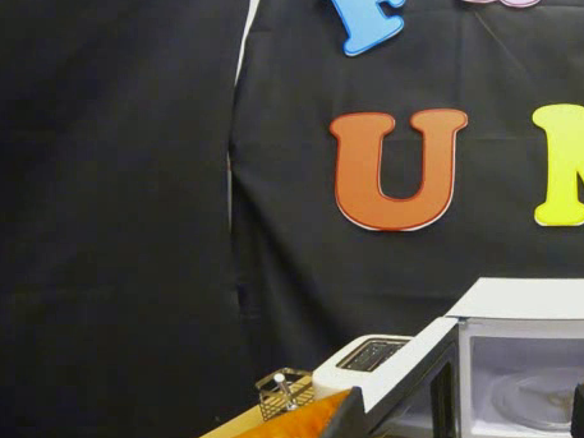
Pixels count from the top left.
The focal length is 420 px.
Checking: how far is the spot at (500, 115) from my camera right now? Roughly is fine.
75 centimeters.
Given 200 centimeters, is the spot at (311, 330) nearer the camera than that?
Yes.
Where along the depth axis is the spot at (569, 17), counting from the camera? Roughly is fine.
66 centimeters.
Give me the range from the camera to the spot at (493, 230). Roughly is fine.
74 centimeters.
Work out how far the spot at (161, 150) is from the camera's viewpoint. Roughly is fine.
89 centimeters.
